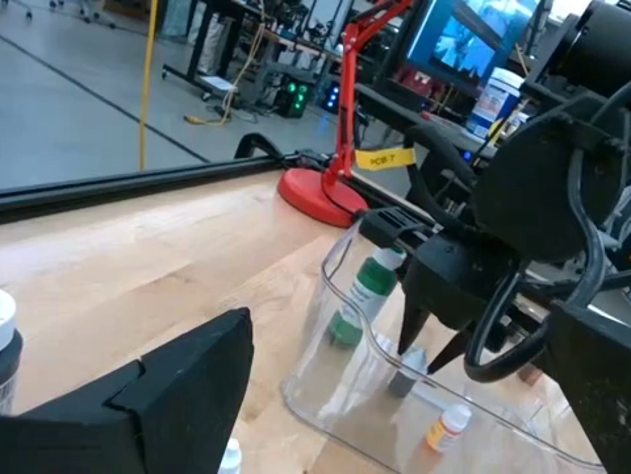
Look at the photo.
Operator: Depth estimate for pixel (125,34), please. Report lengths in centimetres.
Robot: It's about 525.7 centimetres away.
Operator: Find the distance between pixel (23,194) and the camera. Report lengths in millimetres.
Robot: Roughly 375 millimetres.
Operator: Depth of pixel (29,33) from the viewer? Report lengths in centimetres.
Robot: Roughly 379.9 centimetres from the viewpoint.
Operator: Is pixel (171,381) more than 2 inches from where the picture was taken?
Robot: yes
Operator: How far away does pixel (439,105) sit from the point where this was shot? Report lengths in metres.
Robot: About 1.299 metres.
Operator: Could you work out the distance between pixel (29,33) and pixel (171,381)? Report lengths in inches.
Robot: Around 186.4 inches, point to point.
